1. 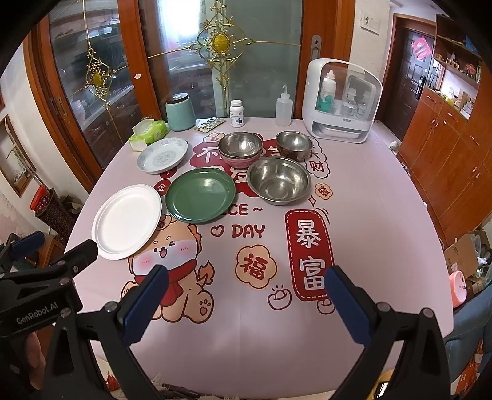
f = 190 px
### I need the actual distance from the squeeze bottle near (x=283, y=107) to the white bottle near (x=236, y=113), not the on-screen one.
Around 0.173 m.

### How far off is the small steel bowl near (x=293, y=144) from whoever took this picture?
Around 0.534 m.

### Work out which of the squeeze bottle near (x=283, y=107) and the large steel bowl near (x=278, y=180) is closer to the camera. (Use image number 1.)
The large steel bowl.

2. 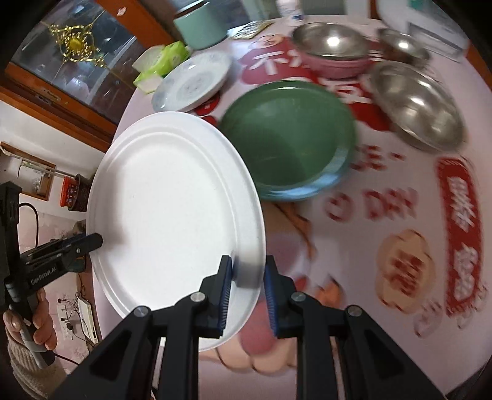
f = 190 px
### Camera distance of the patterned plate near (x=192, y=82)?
Around 0.304 m.

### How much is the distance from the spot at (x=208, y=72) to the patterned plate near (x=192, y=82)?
Around 0.038 m.

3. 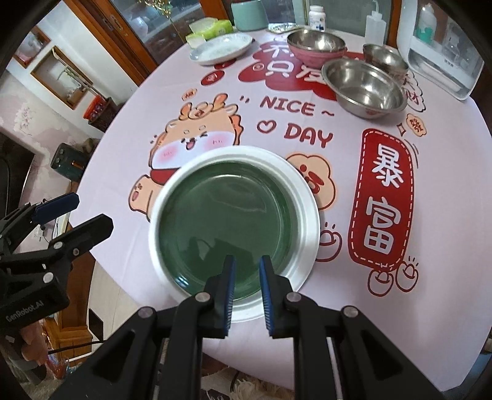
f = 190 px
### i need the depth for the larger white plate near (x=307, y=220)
Around 0.201 m.

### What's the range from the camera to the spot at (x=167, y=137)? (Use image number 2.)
Around 0.132 m.

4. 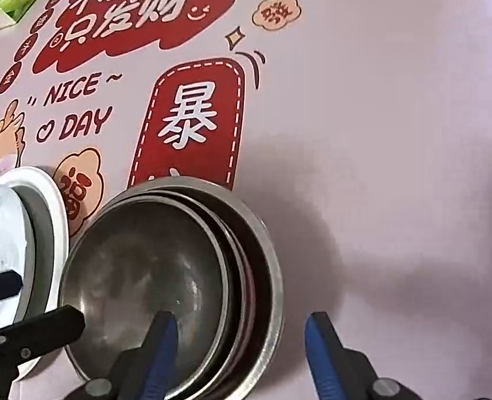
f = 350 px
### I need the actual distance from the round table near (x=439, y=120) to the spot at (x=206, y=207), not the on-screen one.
Around 0.188 m.

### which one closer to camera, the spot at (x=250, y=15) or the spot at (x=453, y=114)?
The spot at (x=453, y=114).

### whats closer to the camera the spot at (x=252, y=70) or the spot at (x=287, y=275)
The spot at (x=287, y=275).

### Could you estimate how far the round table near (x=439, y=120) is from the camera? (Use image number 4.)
Around 0.234 m.

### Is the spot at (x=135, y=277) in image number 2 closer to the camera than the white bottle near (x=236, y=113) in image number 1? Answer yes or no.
Yes.

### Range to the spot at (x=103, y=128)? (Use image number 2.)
Around 0.793 m.

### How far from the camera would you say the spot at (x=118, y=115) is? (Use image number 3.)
Around 0.421 m.

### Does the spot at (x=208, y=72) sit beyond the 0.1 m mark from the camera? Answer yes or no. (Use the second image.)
Yes.

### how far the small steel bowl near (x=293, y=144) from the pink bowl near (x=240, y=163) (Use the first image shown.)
Around 0.185 m.

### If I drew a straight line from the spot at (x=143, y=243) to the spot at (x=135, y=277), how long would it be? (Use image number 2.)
Around 0.042 m.

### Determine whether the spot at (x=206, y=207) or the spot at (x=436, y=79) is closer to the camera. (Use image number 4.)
The spot at (x=206, y=207).

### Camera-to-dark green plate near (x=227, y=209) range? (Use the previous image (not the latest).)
Around 0.237 m.

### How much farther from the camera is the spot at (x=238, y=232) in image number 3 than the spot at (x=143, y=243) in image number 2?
0.063 m.

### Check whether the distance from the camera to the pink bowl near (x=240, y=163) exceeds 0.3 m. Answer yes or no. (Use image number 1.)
Yes.

